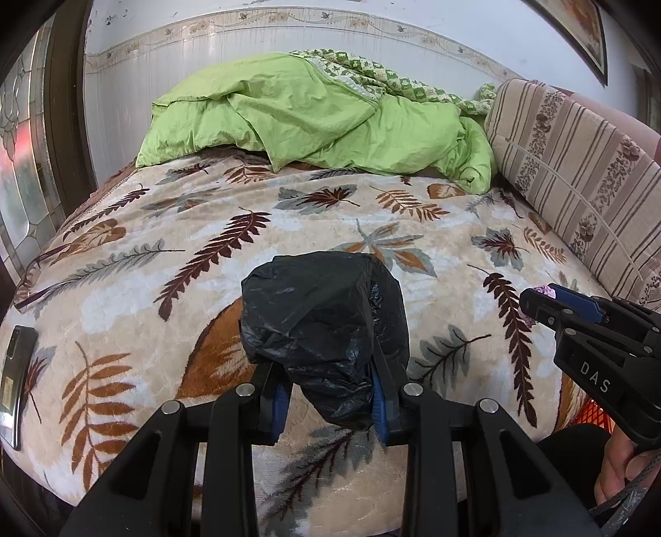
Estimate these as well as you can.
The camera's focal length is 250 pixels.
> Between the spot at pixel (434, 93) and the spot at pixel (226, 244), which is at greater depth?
The spot at pixel (434, 93).
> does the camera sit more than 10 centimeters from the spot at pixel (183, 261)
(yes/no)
Yes.
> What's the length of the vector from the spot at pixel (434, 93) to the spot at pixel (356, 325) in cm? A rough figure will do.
92 centimeters.
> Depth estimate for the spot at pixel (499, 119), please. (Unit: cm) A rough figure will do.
55 centimeters.
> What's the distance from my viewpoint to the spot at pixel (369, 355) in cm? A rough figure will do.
9 centimeters.
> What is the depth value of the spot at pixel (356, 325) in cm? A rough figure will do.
9 centimeters.
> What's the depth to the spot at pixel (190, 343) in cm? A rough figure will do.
19 centimeters.
